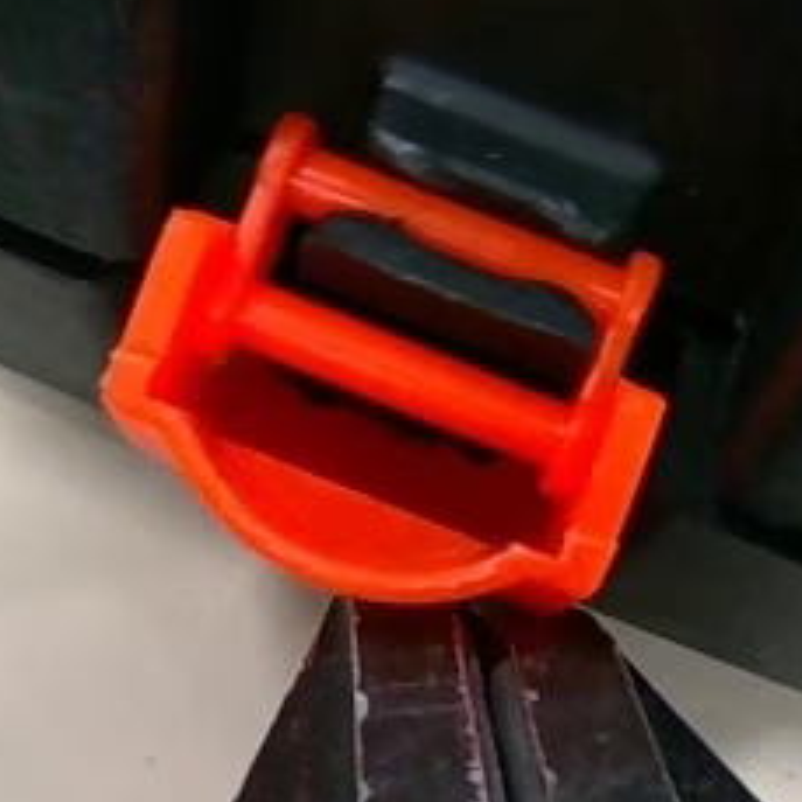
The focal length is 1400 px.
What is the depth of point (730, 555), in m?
0.08
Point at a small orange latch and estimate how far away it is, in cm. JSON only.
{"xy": [390, 415], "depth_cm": 7.8}
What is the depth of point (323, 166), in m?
0.07
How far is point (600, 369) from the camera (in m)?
0.07
